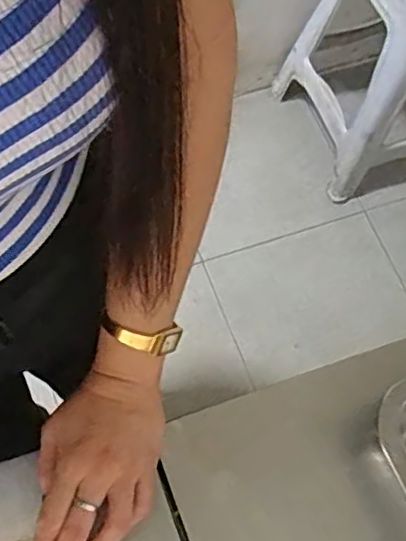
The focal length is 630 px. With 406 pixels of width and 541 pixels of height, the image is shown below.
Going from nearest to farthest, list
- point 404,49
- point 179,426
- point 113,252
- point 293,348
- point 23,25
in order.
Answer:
point 23,25 → point 113,252 → point 179,426 → point 404,49 → point 293,348

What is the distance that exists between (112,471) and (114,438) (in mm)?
22

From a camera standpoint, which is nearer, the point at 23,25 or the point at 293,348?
the point at 23,25

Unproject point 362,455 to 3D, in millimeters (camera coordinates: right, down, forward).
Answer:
(125, 148, 496)

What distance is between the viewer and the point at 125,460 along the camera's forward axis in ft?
1.343

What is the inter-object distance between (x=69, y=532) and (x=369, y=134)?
1.066m

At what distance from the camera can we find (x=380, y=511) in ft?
1.606

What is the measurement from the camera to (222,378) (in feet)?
4.278

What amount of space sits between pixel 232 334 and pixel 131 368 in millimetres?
908

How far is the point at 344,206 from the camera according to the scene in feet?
4.888

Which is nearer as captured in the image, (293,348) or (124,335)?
(124,335)

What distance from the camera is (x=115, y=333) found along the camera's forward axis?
1.369 feet

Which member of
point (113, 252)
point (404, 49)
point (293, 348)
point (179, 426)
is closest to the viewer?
point (113, 252)

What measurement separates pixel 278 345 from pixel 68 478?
949 millimetres

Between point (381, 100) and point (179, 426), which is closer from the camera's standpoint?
point (179, 426)

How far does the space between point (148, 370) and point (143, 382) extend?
11 mm

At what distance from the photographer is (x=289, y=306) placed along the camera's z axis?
4.432 ft

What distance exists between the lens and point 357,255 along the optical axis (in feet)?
4.557

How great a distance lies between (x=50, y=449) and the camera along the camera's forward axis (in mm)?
419

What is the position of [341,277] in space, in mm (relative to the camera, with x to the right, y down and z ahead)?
(293, 20, 1373)

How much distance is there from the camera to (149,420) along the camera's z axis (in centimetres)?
44.3

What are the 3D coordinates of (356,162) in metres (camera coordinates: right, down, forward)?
(0.308, -0.213, 1.332)

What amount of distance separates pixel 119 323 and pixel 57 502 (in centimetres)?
12.5
